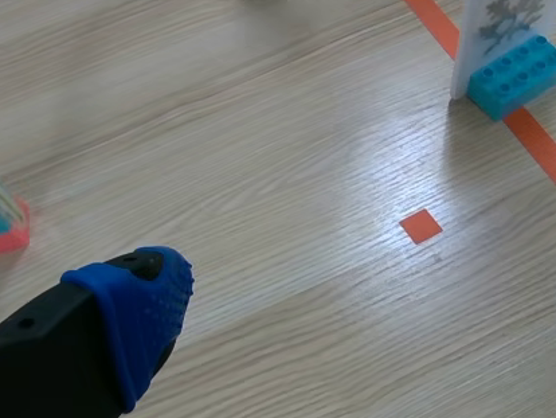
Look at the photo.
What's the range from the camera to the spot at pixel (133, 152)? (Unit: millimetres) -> Somewhere near 399 millimetres.
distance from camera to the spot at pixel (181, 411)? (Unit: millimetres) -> 299 millimetres from the camera.
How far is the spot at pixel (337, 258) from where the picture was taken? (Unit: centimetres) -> It's 32.8 centimetres away.
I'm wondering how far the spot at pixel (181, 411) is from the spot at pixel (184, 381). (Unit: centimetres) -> Roughly 1.7 centimetres.
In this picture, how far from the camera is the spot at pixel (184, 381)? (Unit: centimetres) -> About 30.8 centimetres.
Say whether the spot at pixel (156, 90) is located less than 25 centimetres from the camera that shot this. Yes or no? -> No
